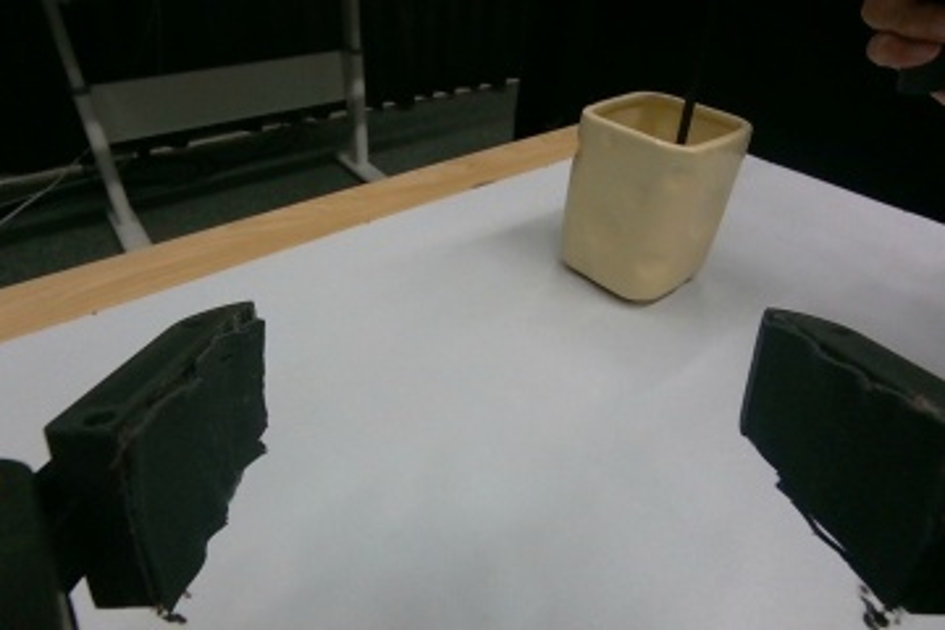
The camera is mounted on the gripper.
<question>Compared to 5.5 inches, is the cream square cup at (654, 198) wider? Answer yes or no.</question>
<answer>no</answer>
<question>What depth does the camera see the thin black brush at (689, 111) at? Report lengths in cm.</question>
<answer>Depth: 34.4 centimetres.</answer>
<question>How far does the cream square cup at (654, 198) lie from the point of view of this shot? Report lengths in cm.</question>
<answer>About 32.8 centimetres from the camera.</answer>
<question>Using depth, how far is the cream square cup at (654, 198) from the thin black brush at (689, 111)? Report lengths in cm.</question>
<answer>Approximately 6.4 centimetres.</answer>
